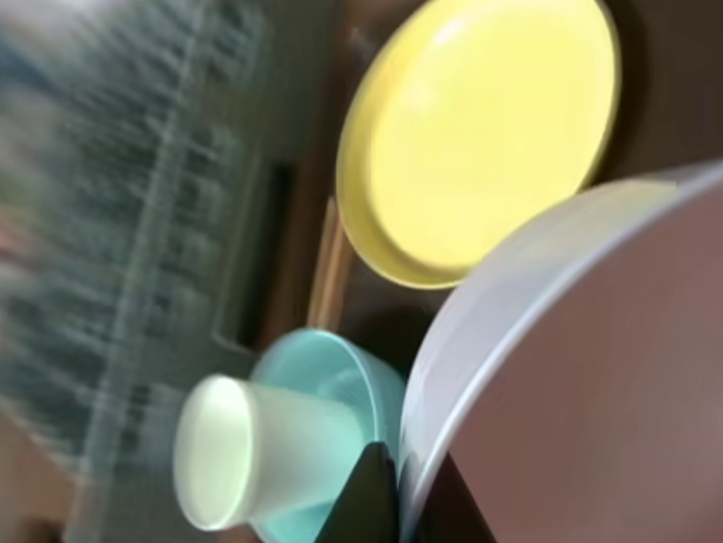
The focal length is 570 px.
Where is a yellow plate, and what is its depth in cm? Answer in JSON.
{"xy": [474, 136], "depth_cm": 32.3}
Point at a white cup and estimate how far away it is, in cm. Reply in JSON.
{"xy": [269, 441], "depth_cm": 26.8}
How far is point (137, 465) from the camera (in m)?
0.379
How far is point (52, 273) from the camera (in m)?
0.751
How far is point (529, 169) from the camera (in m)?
0.290
